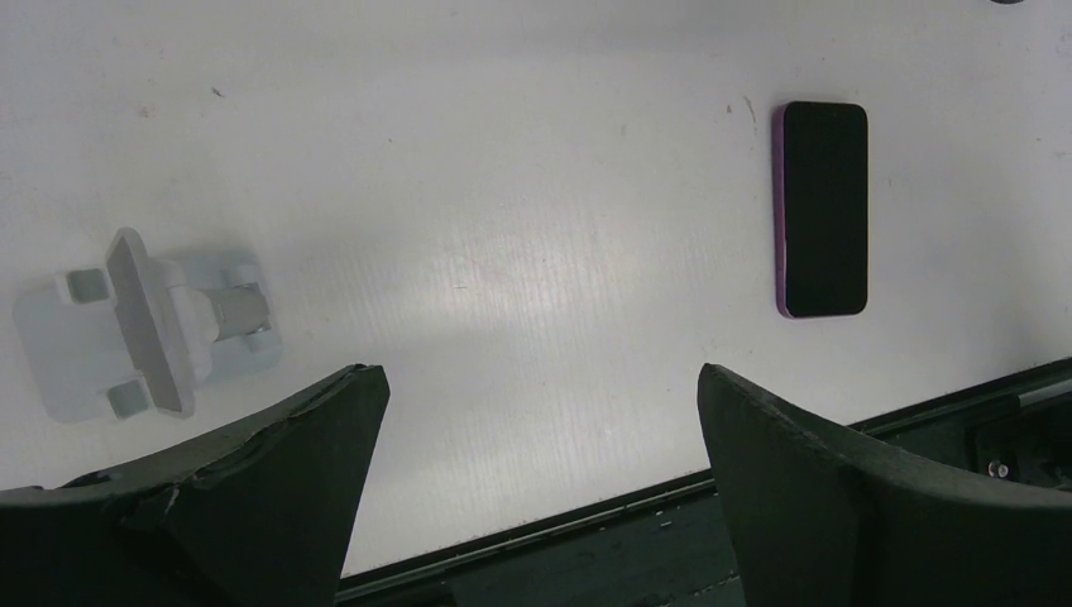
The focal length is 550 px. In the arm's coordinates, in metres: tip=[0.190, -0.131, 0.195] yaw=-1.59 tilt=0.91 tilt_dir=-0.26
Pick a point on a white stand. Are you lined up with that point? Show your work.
White stand: at (139, 329)
Where the gripper would land if it went straight down: (454, 339)
Error right in the picture: about -0.124 m
Error up in the picture: about 0.011 m
Picture right, in the arm's axes = (cos(yaw), sin(yaw)) = (cos(-1.59), sin(-1.59)) = (-0.019, -1.000)
Picture up, in the arm's axes = (-sin(yaw), cos(yaw)) = (1.000, -0.019)
Move = error right * picture right + error up * picture up = -0.124 * (-0.019, -1.000) + 0.011 * (1.000, -0.019) = (0.013, 0.124) m
Target = tip + move = (0.190, -0.131) + (0.013, 0.124) = (0.203, -0.007) m
Distance to move = sqrt(0.013^2 + 0.124^2) = 0.125 m
Lined up (within 0.02 m)? 0.125 >= 0.02, so no
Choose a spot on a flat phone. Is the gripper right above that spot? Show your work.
Flat phone: at (823, 209)
Where the gripper would land if it went straight down: (454, 339)
Error right in the picture: about 0.251 m
Error up in the picture: about 0.087 m
Picture right, in the arm's axes = (cos(yaw), sin(yaw)) = (cos(-1.59), sin(-1.59)) = (-0.019, -1.000)
Picture up, in the arm's axes = (-sin(yaw), cos(yaw)) = (1.000, -0.019)
Move = error right * picture right + error up * picture up = 0.251 * (-0.019, -1.000) + 0.087 * (1.000, -0.019) = (0.082, -0.253) m
Target = tip + move = (0.190, -0.131) + (0.082, -0.253) = (0.272, -0.384) m
Distance to move = sqrt(0.082^2 + (-0.253)^2) = 0.266 m
Lined up (within 0.02 m)? 0.266 >= 0.02, so no
